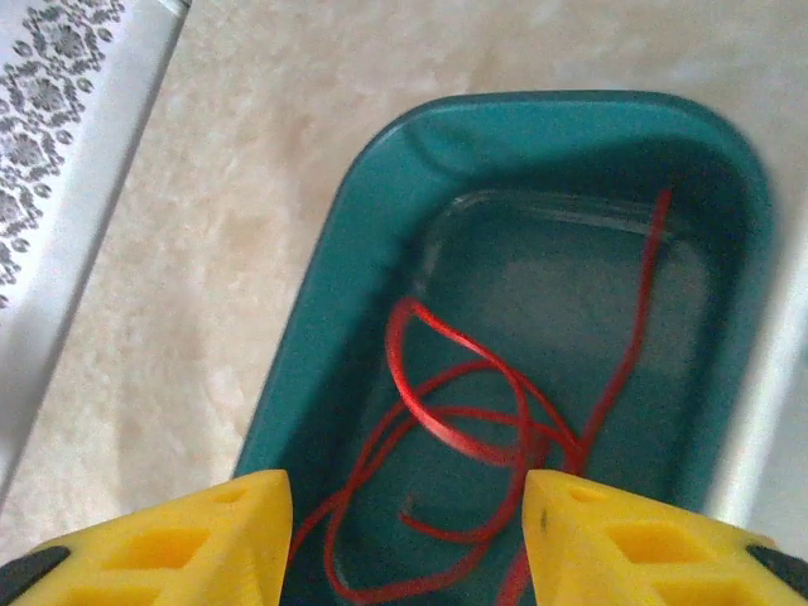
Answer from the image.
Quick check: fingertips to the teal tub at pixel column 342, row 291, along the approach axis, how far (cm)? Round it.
Approximately 14cm.
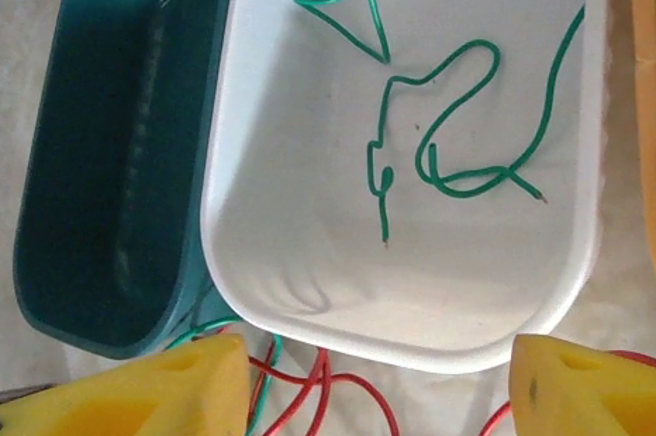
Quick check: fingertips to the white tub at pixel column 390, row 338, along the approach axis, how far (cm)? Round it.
Approximately 7cm.
